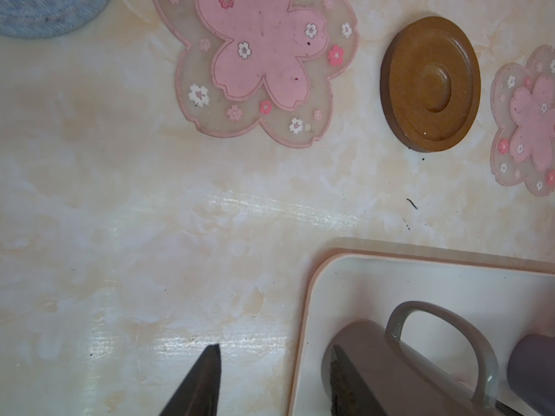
> Tell me the sideways offset of the blue-grey coaster near <16, 3> relative to the end effector. Give it in millimetres.
left by 142 millimeters
> How much up-down offset separates the blue-grey coaster near <16, 3> from the TCP's approach line in the tool frame? Give it in millimetres.
up by 116 millimeters
> Robot self-check: advance 200 millimeters in gripper direction; still short of the blue-grey coaster near <16, 3>? Write 1 for yes and 0 for no.
0
